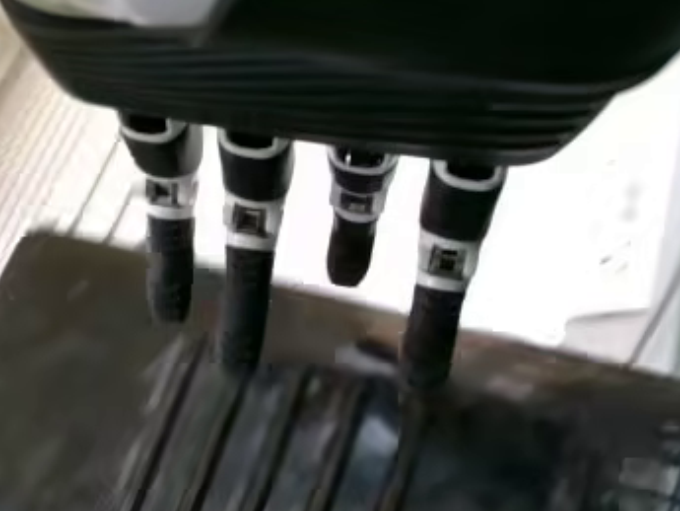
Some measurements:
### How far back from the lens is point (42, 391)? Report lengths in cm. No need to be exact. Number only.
21

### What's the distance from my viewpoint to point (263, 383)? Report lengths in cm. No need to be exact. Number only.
20

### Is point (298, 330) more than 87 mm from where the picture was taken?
Yes

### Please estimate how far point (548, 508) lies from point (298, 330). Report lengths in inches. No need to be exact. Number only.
3

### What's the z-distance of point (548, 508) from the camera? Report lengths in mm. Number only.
166

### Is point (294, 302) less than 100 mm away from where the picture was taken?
No

